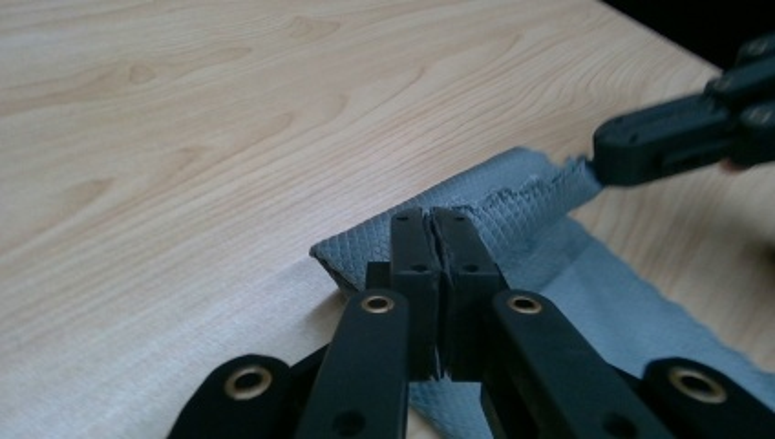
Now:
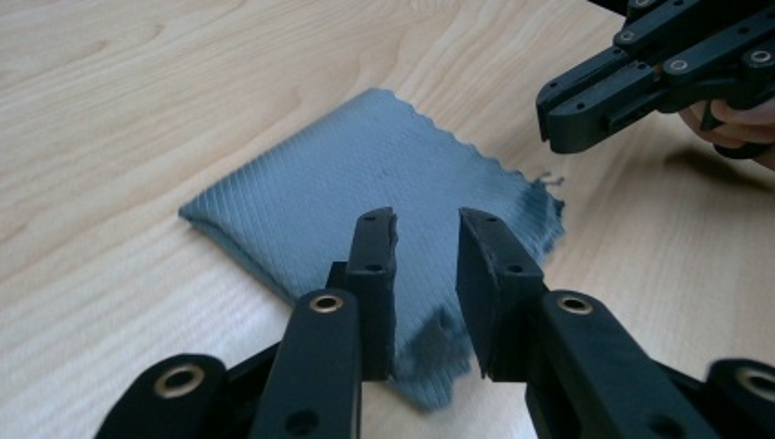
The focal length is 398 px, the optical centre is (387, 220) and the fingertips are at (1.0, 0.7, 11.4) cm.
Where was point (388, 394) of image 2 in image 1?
out of view
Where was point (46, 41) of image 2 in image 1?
[236, 109]
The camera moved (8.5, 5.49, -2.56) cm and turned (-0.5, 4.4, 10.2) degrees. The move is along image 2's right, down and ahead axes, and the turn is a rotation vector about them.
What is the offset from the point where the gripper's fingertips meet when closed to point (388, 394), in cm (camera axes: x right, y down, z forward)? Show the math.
Same point in image 1: out of view, so can't triangulate
Depth ≈ 12.8 cm
Right of the camera = (x − centre x) × depth ÷ focal length = (388 − 387) × 12.8 ÷ 398 = 0.0 cm
Down from the camera = (y − centre y) × depth ÷ focal length = (394 − 220) × 12.8 ÷ 398 = 5.6 cm
From the fingertips = (right, down, depth) − fingertips = (0.0, 5.6, 12.8) − (1.0, 0.7, 11.4) = (-1.0, 4.9, 1.4) cm
Is that point where the fingertips would close? no
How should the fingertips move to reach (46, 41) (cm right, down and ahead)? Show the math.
Same point in image 1: (236, 109)
Lens distortion: small
With the camera's turn undone = (236, 109) rotated by (0.5, -4.4, -10.2) degrees = (181, 134)
Shift in x = 181 − 46 = 135 px
Pixels from centre = 181 − 387 = -206 px
Depth = (focal length × move right − pixels from centre × move ahead) ÷ shift = (398 × 8.5 − (-206) × (-2.56)) ÷ 135 = (3383 − 527.36) ÷ 135 = 2855.64 ÷ 135 = 21.2 cm
Right of the camera ≈ -18.4 cm
Down from the camera ≈ -9.6 cm
From the fingertips = (right, down, depth) − fingertips = (-18.4, -9.6, 21.2) − (1.0, 0.7, 11.4) = (-19.4, -10.3, 9.8) cm
Is that point where the fingertips would close? no
